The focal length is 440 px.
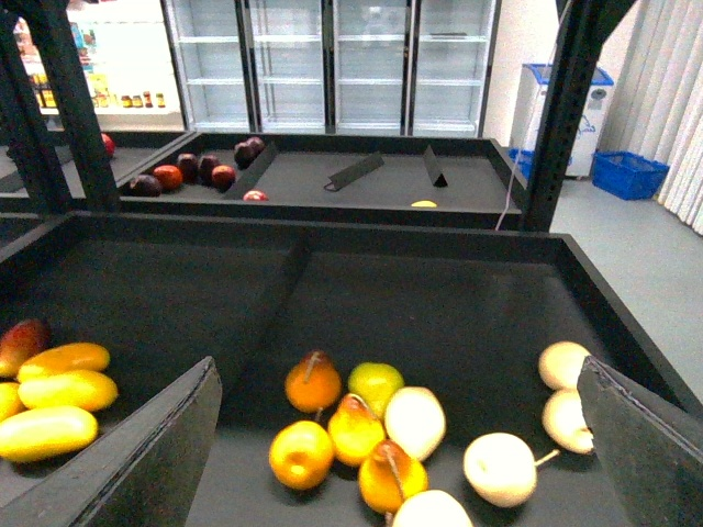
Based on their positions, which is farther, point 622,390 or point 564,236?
point 564,236

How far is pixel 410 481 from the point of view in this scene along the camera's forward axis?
0.446 m

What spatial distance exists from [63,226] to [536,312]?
1.045m

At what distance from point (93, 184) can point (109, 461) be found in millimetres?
1168

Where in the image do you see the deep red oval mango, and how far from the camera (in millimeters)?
[22,344], 683 millimeters

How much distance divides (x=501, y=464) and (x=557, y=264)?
23.90 inches

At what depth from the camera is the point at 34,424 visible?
20.12 inches

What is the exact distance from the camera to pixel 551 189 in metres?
0.959

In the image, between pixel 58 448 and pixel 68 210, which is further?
pixel 68 210

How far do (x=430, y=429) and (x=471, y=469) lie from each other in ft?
0.211

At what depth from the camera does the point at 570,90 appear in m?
0.836

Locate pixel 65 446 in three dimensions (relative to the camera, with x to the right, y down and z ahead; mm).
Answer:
(-339, 210, 512)

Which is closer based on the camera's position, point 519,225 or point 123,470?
point 123,470

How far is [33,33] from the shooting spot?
88.9 centimetres

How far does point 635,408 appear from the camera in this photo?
0.266ft

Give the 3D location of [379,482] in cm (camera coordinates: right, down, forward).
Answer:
(2.8, 21.6, 43.9)

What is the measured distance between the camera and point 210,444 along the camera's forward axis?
0.095 metres

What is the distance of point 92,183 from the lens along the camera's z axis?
1049mm
